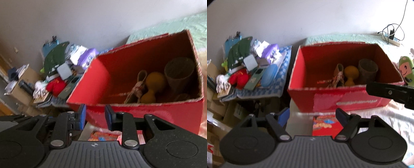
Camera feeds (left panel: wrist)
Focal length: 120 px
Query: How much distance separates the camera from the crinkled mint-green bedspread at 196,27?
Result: 371 mm
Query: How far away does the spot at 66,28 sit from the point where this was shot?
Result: 811 mm
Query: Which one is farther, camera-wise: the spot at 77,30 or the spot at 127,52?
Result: the spot at 77,30
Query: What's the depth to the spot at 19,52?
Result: 1315 mm
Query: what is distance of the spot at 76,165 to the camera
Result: 43 mm
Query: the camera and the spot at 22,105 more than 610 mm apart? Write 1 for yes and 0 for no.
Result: 1
